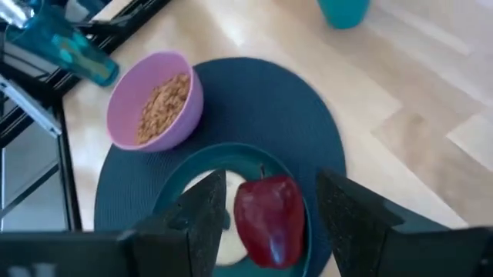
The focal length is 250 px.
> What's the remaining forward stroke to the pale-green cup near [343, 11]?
25.2 centimeters
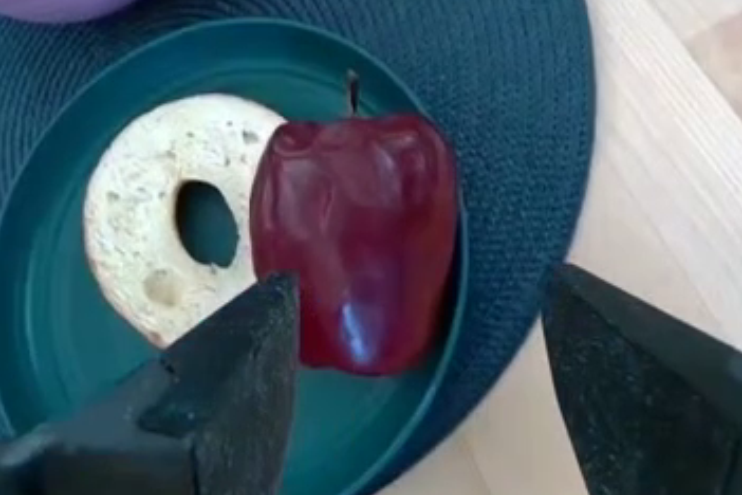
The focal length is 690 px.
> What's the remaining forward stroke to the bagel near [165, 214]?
16.1 centimeters
